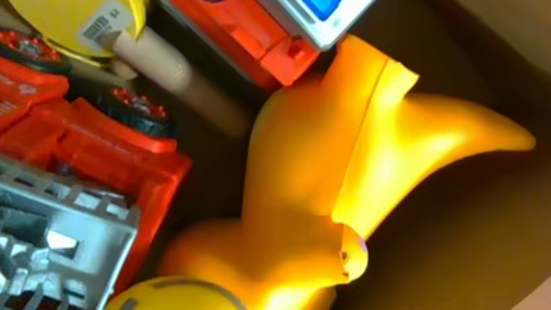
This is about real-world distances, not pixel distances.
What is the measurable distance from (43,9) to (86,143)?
0.049 m

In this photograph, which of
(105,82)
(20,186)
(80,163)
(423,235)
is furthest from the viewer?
(423,235)

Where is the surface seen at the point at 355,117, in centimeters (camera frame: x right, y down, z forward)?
(2.4, -1.1, 13.9)

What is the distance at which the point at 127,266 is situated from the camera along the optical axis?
0.132 meters

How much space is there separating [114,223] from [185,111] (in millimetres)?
74

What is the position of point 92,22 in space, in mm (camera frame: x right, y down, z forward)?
(-59, -43, 147)

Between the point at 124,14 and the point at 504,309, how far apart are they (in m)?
0.145

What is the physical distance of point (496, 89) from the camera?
19.4 centimetres

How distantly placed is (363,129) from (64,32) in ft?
0.340

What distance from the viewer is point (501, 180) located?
0.543ft

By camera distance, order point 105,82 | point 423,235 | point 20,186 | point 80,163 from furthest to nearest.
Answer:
point 423,235 > point 105,82 > point 80,163 > point 20,186

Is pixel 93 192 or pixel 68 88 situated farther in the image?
pixel 68 88

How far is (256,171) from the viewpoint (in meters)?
0.152

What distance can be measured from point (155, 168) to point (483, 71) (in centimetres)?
14.0

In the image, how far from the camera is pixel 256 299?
147 millimetres

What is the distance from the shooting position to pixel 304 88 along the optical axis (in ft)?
0.474

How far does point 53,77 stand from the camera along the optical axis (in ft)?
0.457

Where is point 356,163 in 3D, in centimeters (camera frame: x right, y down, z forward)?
(2.5, 0.3, 14.1)

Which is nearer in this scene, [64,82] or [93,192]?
[93,192]

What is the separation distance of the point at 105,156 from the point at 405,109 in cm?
9.4

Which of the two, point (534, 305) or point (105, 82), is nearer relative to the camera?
point (534, 305)

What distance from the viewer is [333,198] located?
14.3cm

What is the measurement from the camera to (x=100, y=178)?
0.440 ft
